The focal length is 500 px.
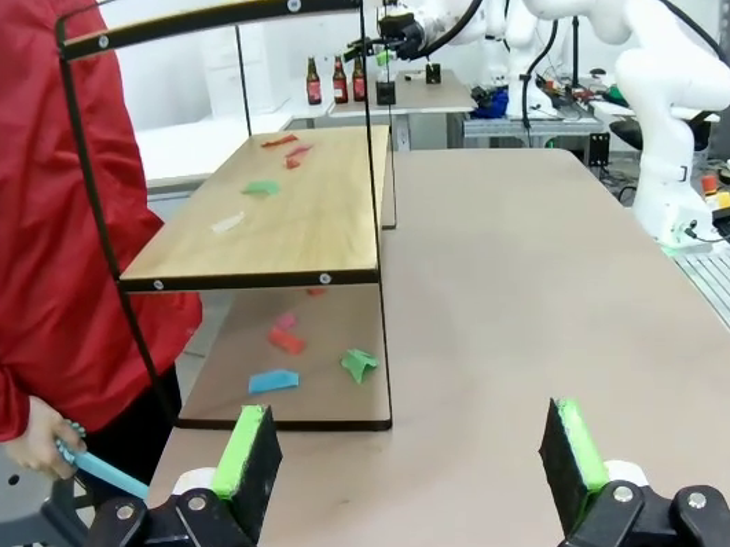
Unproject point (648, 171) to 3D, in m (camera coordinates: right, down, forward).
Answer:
(0.574, -0.209, 0.888)

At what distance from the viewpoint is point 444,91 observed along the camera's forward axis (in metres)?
2.203

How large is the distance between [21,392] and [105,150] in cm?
31.5

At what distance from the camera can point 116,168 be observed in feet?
1.908

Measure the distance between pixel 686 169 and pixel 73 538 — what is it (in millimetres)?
1527

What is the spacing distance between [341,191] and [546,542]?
0.347 m

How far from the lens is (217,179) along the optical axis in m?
0.526

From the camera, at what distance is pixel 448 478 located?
1.205ft

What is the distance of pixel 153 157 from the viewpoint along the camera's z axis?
4.205ft

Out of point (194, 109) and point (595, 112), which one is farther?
point (194, 109)

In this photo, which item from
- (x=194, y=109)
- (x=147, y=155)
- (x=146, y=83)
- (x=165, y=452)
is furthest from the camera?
(x=194, y=109)

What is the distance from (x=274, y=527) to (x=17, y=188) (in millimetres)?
411

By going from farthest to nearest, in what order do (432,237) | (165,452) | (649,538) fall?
(432,237), (165,452), (649,538)

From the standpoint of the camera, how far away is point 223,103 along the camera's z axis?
208.3 centimetres

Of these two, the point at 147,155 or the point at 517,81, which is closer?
the point at 147,155

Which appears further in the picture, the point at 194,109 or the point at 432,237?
the point at 194,109

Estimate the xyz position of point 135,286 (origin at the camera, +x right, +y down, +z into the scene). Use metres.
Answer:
(-0.176, 0.010, 0.356)

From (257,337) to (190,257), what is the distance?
19.9 cm

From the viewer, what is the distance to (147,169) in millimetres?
1174

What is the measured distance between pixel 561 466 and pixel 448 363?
14.82 inches

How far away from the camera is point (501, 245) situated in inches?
27.10

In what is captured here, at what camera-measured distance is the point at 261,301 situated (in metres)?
0.618

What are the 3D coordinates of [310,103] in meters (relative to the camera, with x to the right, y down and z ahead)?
(-0.252, -0.757, 2.138)
